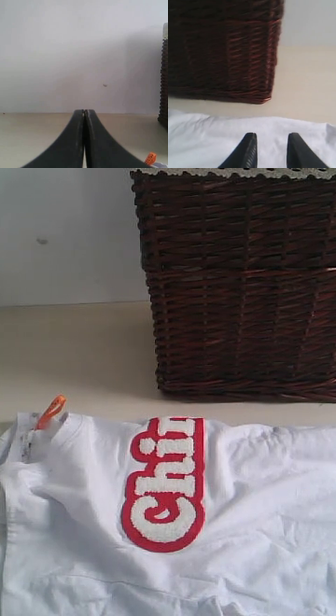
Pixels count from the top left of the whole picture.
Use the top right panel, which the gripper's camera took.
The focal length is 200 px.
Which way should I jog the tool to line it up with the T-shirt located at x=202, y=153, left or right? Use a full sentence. To reach the T-shirt located at x=202, y=153, the hand has to go left.
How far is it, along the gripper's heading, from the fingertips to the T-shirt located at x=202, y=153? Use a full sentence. The T-shirt located at x=202, y=153 lies ahead of the gripper tips, along the gripper axis, by 9.1 in.
